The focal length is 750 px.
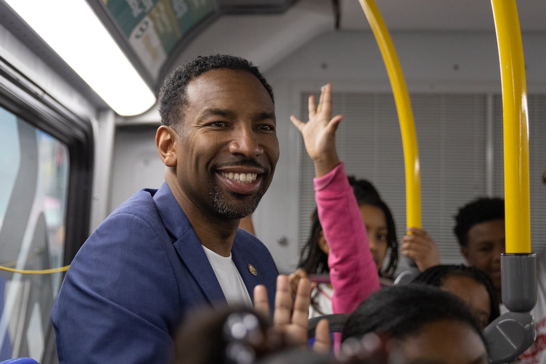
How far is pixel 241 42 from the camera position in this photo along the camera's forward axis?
13.9 feet

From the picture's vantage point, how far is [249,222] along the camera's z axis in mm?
3818

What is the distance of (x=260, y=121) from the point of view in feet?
6.69

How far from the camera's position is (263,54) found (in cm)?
425

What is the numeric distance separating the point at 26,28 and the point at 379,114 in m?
2.42

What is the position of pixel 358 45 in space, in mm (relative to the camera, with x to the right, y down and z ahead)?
(512, -826, 4545)

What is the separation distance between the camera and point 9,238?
3343mm

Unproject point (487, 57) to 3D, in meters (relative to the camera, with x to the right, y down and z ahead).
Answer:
(1.27, -0.74, 4.54)

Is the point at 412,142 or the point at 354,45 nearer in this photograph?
the point at 412,142

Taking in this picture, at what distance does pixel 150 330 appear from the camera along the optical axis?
1645 millimetres

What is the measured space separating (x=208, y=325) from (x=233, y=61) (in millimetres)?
1546

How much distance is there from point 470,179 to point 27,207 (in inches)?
100

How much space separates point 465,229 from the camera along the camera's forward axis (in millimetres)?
3791

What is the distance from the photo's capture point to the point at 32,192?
360cm

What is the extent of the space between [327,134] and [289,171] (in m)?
2.22

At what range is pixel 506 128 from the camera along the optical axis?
5.61 feet

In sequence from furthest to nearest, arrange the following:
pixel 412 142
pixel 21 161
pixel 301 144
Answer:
1. pixel 301 144
2. pixel 21 161
3. pixel 412 142

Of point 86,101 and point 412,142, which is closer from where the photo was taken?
point 412,142

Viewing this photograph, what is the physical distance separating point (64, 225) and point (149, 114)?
2.54ft

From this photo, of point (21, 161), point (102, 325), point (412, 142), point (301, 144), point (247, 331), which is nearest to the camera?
point (247, 331)

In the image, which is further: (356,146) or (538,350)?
(356,146)

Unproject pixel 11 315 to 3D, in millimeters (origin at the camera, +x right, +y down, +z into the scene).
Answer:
(-1216, 623, 3449)

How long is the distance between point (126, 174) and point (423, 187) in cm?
176
